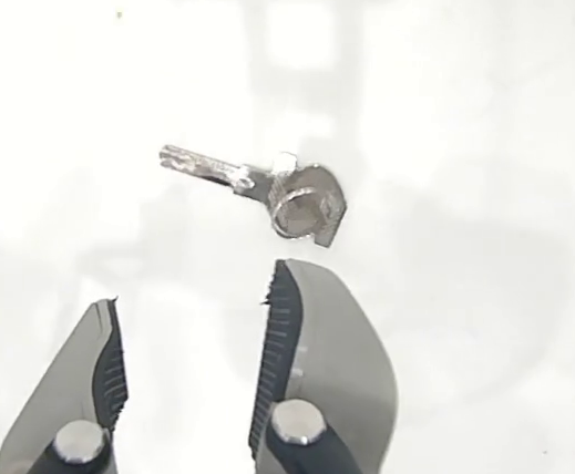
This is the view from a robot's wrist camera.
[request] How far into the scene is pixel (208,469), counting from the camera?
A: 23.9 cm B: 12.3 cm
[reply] A: 23.9 cm
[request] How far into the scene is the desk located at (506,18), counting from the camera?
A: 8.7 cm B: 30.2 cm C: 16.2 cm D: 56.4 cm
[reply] C: 16.2 cm
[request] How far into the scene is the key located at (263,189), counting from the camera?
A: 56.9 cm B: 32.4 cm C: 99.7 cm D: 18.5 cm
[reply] D: 18.5 cm
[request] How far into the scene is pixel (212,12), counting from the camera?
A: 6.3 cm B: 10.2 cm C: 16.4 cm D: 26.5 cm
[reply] C: 16.4 cm
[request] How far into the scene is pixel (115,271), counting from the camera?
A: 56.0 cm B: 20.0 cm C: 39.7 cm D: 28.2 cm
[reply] B: 20.0 cm
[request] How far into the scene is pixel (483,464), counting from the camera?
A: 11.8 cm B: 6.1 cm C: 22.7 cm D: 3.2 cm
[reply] C: 22.7 cm
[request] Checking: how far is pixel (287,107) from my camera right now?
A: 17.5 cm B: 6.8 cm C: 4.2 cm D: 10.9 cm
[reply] A: 17.5 cm
